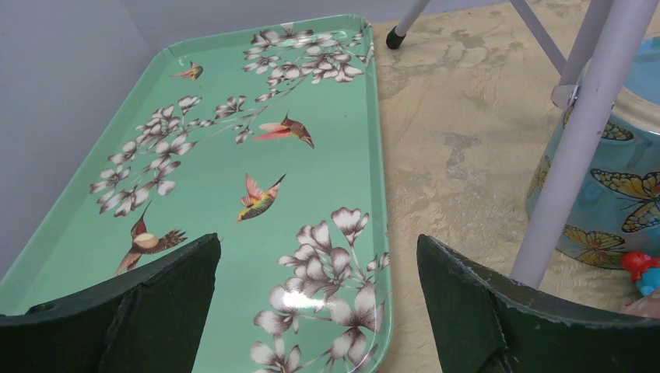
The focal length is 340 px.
[INFO] the green tray @ (229, 116) ahead of fingertips along the tool axis: 23.0 centimetres
[INFO] the green tray @ (229, 116) sideways correction: 10.9 centimetres left
